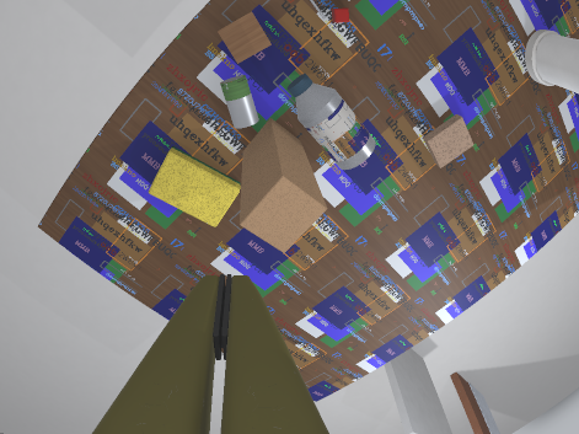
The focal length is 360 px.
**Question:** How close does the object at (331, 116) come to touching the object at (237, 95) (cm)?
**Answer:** 4.5 cm

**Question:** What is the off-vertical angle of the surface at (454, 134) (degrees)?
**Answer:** 90 degrees

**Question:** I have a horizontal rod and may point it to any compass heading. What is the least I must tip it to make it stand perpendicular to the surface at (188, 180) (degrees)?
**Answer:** 90 degrees

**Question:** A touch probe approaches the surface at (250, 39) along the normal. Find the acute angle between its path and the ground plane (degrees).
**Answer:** 90 degrees

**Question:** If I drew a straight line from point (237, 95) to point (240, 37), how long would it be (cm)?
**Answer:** 7.2 cm

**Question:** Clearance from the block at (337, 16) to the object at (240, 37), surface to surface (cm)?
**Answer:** 8.4 cm

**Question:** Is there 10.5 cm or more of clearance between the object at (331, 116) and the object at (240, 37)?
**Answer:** Nope

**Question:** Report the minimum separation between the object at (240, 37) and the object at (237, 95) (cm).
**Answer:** 1.9 cm

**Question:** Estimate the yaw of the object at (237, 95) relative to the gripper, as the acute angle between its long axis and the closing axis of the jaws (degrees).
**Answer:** 74 degrees

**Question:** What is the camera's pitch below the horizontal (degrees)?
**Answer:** 59 degrees

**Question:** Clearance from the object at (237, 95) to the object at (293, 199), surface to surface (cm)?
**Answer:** 1.3 cm

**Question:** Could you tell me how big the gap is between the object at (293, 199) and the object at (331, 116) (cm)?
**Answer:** 1.9 cm

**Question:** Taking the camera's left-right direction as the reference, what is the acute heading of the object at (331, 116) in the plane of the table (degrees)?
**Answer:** 50 degrees

